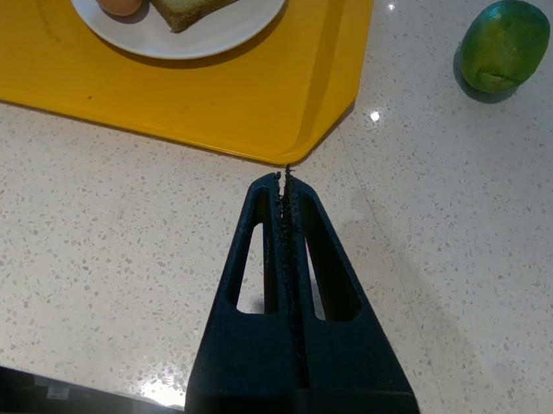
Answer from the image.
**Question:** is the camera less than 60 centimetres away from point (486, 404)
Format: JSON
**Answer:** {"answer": true}

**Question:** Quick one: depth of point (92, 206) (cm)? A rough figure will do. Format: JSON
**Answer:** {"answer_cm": 31}

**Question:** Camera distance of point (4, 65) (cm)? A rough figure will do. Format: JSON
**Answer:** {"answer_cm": 35}

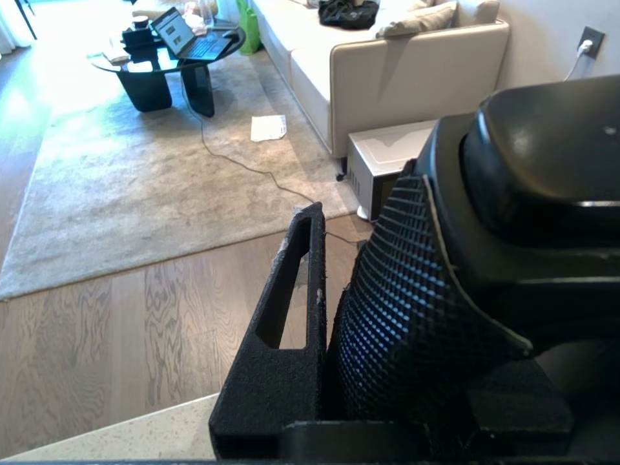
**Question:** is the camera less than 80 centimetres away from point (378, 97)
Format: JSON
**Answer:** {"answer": false}

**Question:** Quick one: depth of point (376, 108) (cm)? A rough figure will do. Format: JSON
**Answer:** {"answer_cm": 178}

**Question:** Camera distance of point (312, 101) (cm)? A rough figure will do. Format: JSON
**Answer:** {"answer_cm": 201}

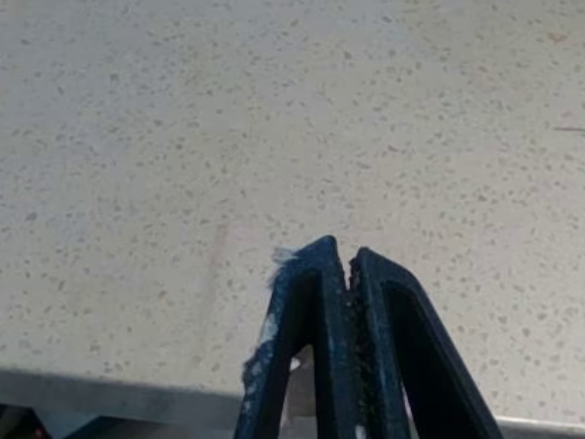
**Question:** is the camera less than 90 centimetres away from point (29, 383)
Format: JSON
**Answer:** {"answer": true}

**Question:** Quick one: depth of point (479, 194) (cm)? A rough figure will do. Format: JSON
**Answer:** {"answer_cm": 42}

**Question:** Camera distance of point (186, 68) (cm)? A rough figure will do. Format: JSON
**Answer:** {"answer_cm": 46}

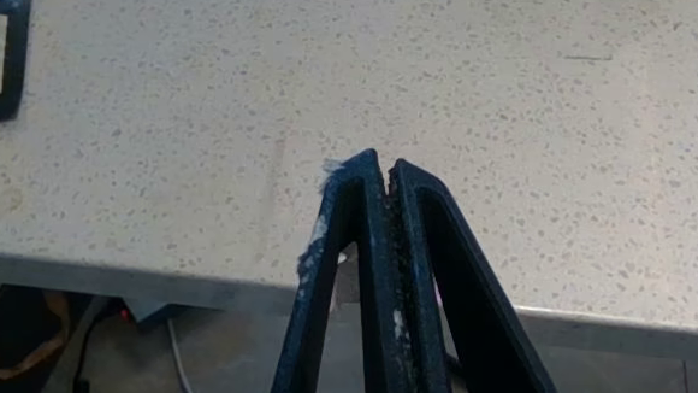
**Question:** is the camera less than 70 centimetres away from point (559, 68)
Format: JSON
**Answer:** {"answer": true}

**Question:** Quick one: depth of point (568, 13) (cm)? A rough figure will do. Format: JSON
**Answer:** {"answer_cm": 45}

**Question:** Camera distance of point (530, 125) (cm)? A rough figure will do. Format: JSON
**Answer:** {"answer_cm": 41}

